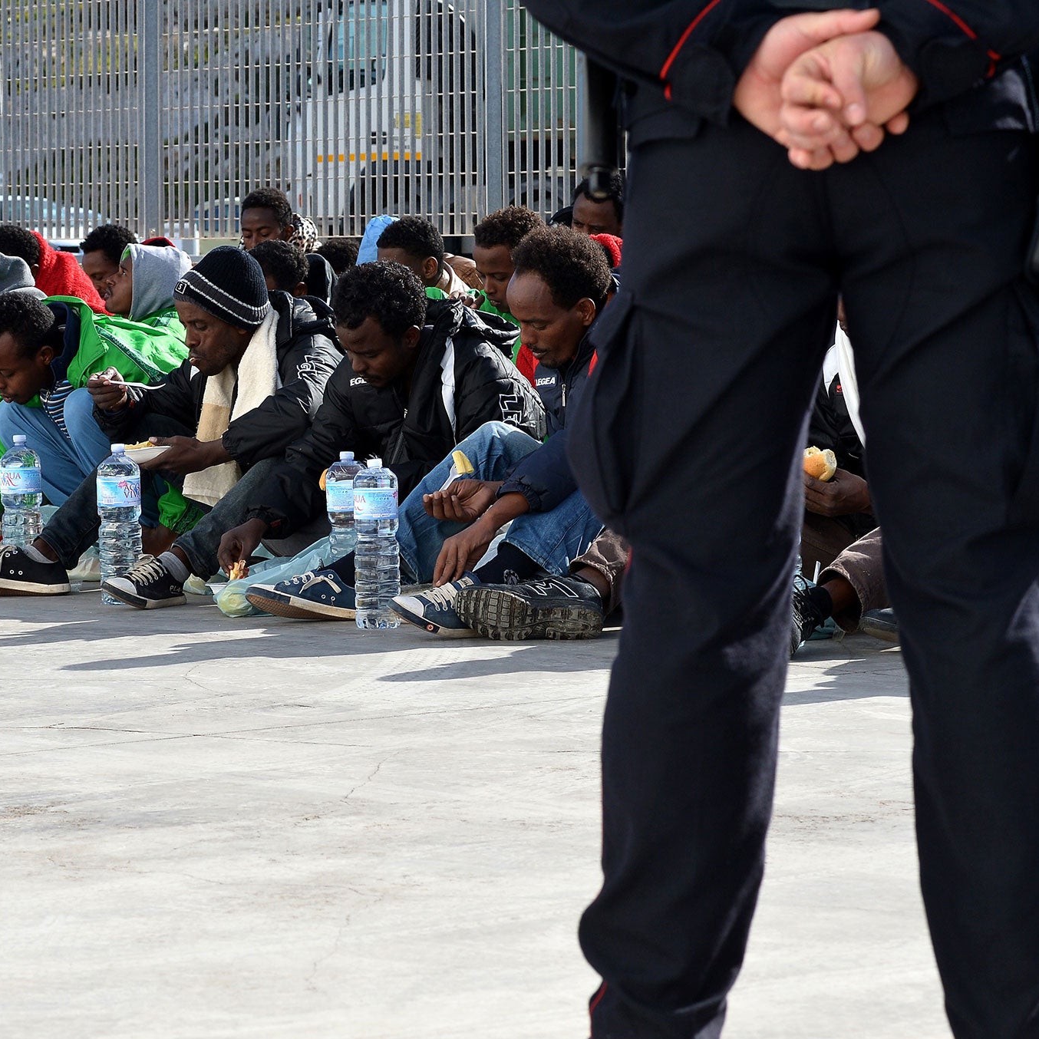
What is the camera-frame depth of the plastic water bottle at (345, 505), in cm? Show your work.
Edges: (345, 450), (336, 559)
Real size parallel to the image plane ~ 35.3 cm
Size in the image = sqrt((345 - 336)**2 + (559 - 450)**2) = 109 px
Focal length ~ 2090 px
Depth = focal length * real size / size in the image = 2090 * 35.3 / 109 = 676.9 cm
